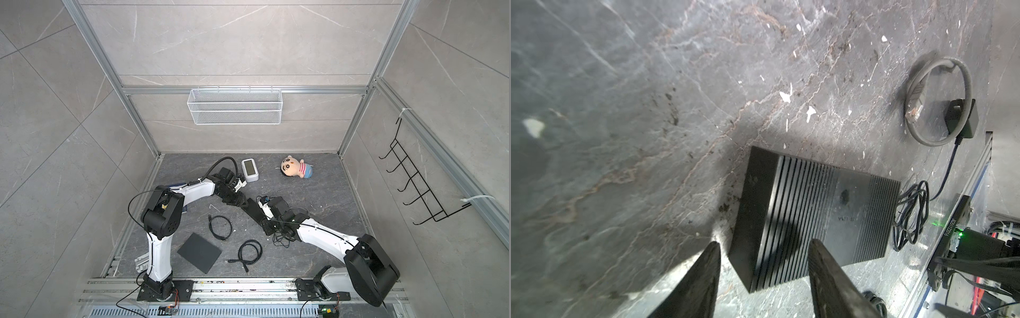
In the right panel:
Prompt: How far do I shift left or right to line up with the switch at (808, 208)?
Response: 26 millimetres to the right.

